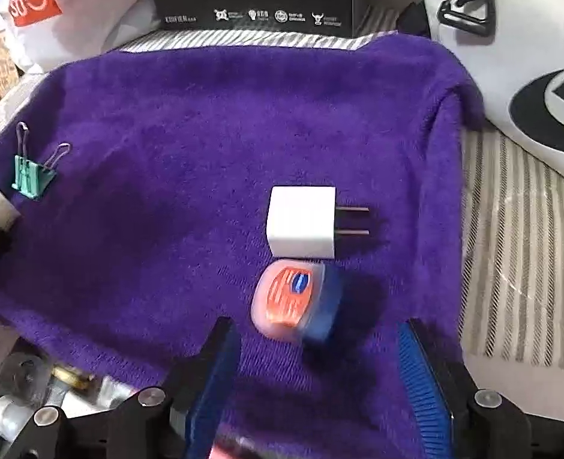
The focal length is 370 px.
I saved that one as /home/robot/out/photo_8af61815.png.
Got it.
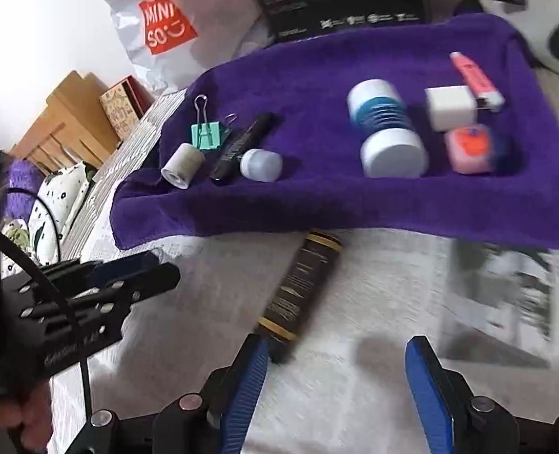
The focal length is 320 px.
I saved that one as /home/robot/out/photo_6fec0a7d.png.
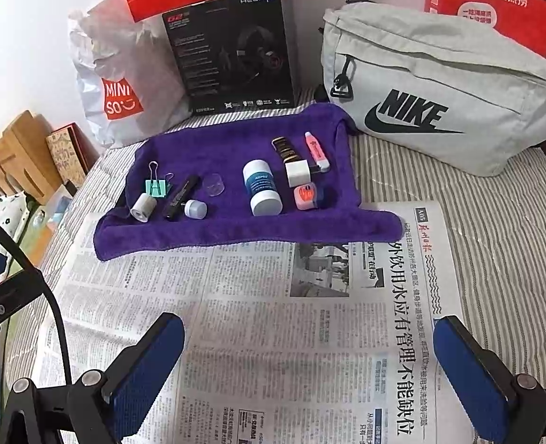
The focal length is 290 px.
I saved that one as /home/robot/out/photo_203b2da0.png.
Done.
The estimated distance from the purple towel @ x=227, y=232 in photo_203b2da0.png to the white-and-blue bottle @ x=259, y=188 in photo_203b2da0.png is 6.3 centimetres.
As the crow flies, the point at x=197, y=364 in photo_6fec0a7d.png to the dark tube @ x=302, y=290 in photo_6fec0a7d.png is 8.3 centimetres.
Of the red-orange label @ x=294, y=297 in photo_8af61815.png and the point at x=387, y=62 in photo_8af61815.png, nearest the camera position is the red-orange label @ x=294, y=297 in photo_8af61815.png.
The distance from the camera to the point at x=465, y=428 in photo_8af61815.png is 6.4 centimetres.
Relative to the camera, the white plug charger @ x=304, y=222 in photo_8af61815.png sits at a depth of 15.3 centimetres.
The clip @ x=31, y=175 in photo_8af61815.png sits 22.3 centimetres from the camera.
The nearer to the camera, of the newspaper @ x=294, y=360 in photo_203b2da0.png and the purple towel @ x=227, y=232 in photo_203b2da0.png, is the newspaper.
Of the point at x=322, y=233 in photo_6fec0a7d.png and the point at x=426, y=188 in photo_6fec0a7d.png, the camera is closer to the point at x=426, y=188 in photo_6fec0a7d.png.
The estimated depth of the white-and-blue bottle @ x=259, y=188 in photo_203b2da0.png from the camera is 34.2 centimetres.
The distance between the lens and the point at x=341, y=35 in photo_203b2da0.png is 35.6 centimetres.
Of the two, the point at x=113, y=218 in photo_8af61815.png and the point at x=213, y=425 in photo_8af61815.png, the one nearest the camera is the point at x=213, y=425 in photo_8af61815.png.
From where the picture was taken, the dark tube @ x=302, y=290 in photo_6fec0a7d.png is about 16.6 centimetres away.
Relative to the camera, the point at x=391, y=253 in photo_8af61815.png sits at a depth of 16.6 centimetres.
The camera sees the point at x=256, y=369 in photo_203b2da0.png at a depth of 24.6 centimetres.
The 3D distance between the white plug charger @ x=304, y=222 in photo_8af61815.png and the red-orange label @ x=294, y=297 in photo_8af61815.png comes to 3.2 centimetres.
